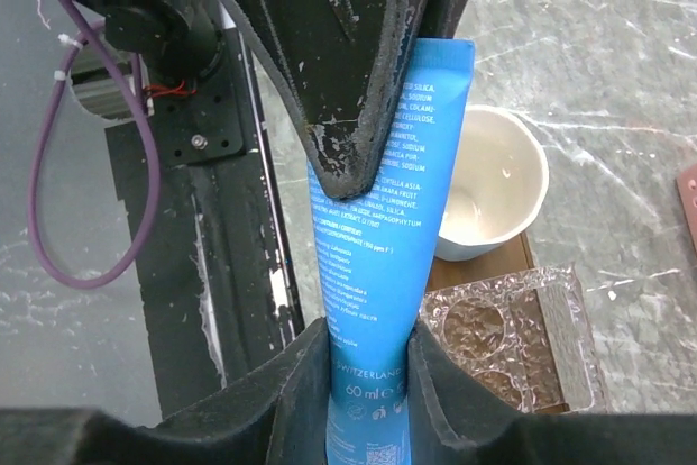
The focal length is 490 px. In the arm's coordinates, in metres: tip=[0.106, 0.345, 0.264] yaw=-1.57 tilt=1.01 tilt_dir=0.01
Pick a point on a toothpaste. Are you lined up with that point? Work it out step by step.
Toothpaste: pixel (379, 225)
Going straight down, the gripper lands at: (368, 328)
Gap right in the image ≈ 0.005 m
Gap up in the image ≈ 0.024 m
Image right, in the arm's axes = (cos(yaw), sin(yaw)) = (cos(-1.57), sin(-1.57)) = (0.001, -1.000)
Image up, in the arm's axes = (-sin(yaw), cos(yaw)) = (1.000, 0.001)
Move = gap right × image right + gap up × image up = 0.005 × (0.001, -1.000) + 0.024 × (1.000, 0.001) = (0.024, -0.005) m
Goal = tip + move = (0.106, 0.345) + (0.024, -0.005) = (0.130, 0.340) m
Distance to move = √(0.024² + (-0.005)²) = 0.025 m
Lined up (within 0.02 m)? 0.025 ≥ 0.02, so no
